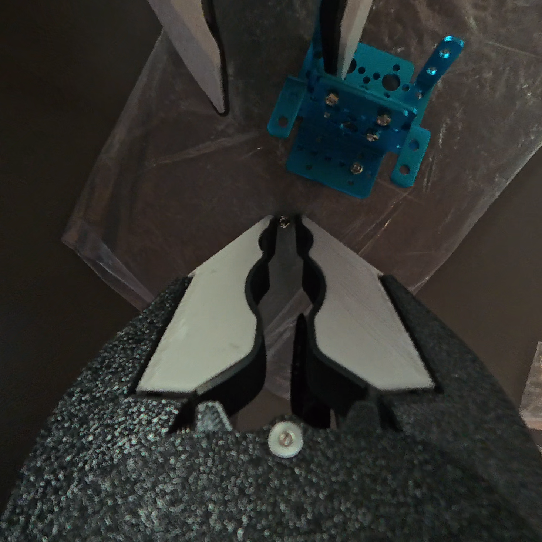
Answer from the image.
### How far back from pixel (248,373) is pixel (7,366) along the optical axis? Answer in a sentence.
I'd say 118 mm.

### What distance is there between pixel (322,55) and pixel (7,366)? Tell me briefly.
Approximately 239 mm.

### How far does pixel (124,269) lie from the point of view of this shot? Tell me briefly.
Roughly 167 mm from the viewpoint.

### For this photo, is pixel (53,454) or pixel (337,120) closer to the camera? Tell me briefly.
pixel (53,454)

